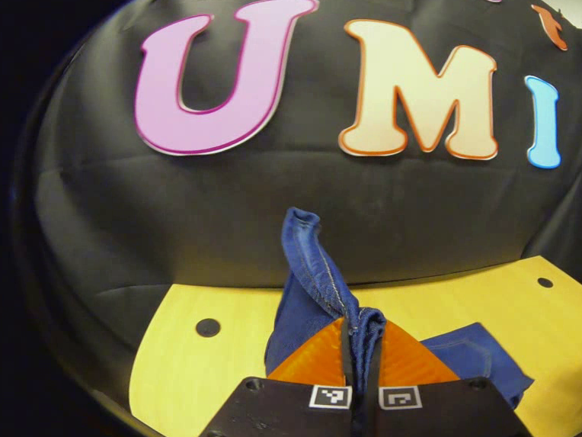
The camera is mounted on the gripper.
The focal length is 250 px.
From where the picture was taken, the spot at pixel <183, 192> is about 0.401m away.
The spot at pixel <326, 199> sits 0.396m from the camera.
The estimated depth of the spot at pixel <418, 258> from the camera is 0.458m.
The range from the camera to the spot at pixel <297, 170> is 0.372m.
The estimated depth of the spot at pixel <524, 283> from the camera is 0.377m.
